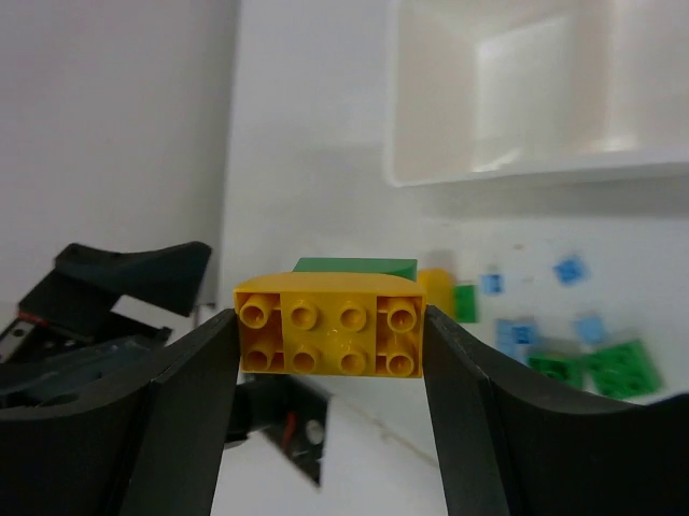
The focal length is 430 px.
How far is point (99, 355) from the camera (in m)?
0.219
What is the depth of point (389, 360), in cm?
13.6
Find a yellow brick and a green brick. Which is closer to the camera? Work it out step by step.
Yellow brick: at (307, 323), depth ≈ 13.3 cm
Green brick: at (465, 292), depth ≈ 35.2 cm
Compare the depths: 13.3 < 35.2
Closer to the camera: yellow brick
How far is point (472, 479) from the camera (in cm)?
8.9
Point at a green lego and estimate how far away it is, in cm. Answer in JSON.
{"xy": [622, 371], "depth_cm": 25.4}
